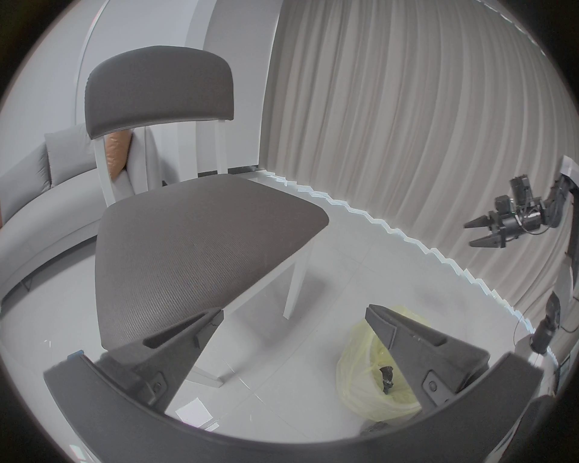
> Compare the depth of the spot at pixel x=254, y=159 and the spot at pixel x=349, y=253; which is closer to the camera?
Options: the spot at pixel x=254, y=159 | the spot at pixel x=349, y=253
the spot at pixel x=349, y=253
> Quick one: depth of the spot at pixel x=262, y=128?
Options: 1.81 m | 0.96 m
1.81 m
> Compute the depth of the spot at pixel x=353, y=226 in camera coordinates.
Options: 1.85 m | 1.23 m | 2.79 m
1.23 m
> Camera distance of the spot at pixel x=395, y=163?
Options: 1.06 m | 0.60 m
1.06 m
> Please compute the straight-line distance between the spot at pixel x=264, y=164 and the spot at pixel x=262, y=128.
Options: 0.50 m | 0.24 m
0.50 m
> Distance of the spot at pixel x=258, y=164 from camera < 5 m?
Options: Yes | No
Yes
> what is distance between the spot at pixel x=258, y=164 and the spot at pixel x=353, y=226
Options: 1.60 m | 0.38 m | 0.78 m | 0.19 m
1.60 m
